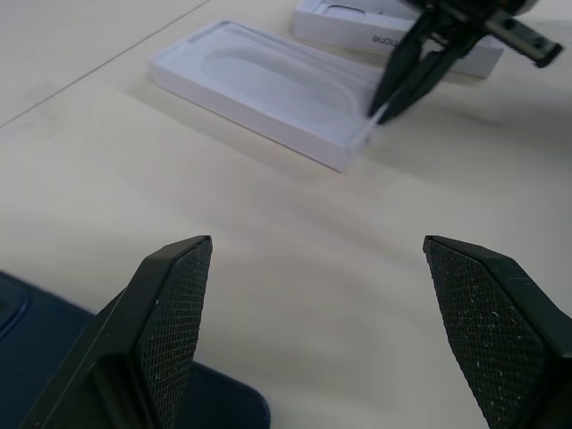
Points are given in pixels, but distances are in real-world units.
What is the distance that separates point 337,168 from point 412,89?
0.07 metres

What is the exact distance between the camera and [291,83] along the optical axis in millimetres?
273

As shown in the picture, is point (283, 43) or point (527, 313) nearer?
point (527, 313)

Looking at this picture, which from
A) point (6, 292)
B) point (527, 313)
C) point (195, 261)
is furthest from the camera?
point (6, 292)

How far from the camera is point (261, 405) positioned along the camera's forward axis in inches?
5.08

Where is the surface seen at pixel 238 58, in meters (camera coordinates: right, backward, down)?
(-0.040, -0.296, -0.133)

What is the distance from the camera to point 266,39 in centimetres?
31.5

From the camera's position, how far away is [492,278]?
0.233 ft

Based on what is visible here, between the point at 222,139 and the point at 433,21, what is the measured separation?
153 mm

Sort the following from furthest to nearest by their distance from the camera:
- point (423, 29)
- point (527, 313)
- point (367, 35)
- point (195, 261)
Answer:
point (367, 35) > point (423, 29) > point (195, 261) > point (527, 313)

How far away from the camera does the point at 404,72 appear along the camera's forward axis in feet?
0.72

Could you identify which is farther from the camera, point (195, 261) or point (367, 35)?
point (367, 35)

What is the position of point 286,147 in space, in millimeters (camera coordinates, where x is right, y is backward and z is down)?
(0, -237, -46)

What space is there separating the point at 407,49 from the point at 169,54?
0.19 m

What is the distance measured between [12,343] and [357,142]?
20.5cm

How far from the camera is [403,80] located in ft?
0.72

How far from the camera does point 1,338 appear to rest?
0.481ft

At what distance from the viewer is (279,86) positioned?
27.0cm

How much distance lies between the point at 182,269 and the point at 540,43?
8.89 inches

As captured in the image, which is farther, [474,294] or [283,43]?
[283,43]

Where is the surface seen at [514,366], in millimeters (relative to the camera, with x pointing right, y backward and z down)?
(42, -64, 28)

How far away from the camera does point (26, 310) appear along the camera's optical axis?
15.6cm

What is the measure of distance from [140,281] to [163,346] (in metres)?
0.01
